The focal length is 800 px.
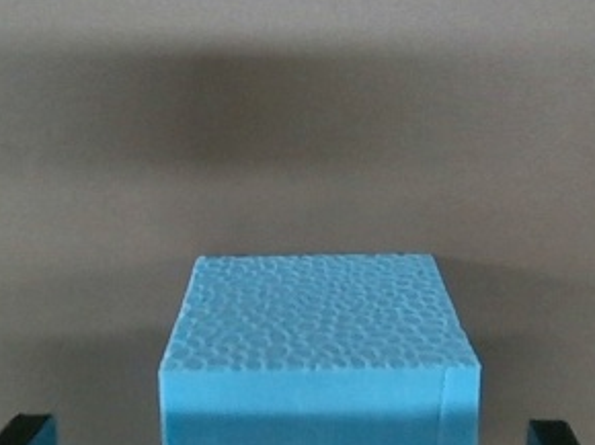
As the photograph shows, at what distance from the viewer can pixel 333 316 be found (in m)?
0.166

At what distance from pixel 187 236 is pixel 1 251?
4.6 centimetres

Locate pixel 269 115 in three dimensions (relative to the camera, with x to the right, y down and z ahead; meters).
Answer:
(-0.006, -0.026, 0.189)

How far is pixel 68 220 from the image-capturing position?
0.650ft

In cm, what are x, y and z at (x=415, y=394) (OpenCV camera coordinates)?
(2.1, 3.1, 14.6)

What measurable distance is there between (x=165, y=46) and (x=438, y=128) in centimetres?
6.8

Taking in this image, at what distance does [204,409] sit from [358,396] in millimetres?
27

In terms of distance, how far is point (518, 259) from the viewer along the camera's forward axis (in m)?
0.202

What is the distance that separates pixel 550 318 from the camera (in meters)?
0.208

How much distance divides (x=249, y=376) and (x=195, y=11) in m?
0.085

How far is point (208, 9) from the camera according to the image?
0.180 meters

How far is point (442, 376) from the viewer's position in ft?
0.475

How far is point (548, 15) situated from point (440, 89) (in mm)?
31

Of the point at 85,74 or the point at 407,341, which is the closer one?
the point at 407,341

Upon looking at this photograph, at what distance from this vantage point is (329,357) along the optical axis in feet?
0.489

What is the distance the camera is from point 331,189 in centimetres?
19.6

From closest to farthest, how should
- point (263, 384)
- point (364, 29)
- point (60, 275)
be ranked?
point (263, 384)
point (364, 29)
point (60, 275)

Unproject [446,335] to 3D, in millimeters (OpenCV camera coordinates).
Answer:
(29, 22, 157)

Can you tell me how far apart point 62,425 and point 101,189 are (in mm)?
66

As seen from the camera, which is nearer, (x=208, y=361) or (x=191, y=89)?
(x=208, y=361)

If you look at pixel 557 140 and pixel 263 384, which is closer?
pixel 263 384

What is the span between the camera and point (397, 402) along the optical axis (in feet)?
0.480

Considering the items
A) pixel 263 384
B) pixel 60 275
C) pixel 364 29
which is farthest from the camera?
pixel 60 275
